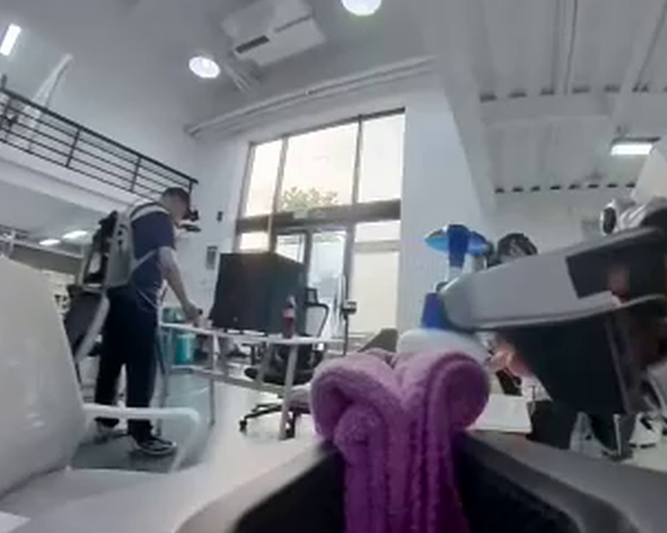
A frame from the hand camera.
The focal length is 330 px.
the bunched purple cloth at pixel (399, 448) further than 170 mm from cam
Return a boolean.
False

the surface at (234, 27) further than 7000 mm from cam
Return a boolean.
False

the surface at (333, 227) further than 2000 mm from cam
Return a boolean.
True

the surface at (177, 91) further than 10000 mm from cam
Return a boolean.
False

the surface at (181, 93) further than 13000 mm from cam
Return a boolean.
False

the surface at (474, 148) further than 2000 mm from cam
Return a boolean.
True

